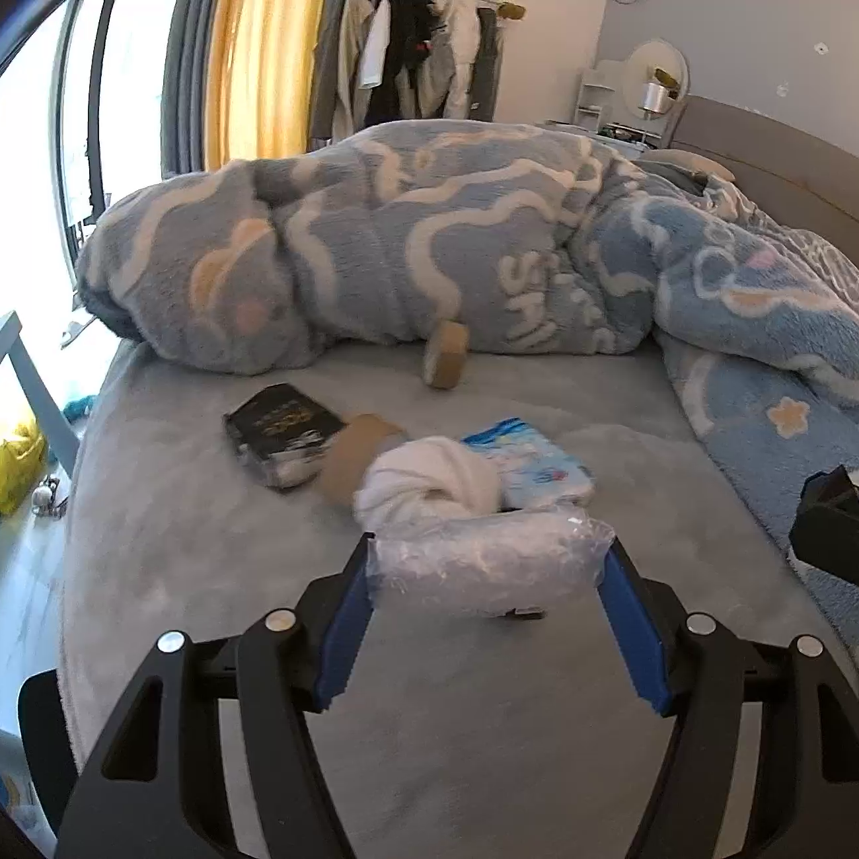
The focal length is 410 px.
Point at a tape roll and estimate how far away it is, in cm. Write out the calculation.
Position in the image: (445, 357)
Opposite edges: (439, 390), (453, 322)
Span in pixels = √((453 - 439)² + (390 - 322)²) = 69 px
Actual span ≈ 4.8 cm
Distance from the camera = focal length × actual span / span in pixels = 410 × 4.8 / 69 = 28.5 cm
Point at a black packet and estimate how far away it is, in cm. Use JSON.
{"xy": [281, 430], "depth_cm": 20.9}
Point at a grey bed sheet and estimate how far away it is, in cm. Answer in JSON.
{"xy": [227, 595], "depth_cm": 14.3}
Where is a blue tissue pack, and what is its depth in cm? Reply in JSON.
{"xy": [531, 466], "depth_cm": 21.6}
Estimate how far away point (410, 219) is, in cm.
26.6
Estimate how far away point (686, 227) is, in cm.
25.6
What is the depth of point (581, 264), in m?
0.36
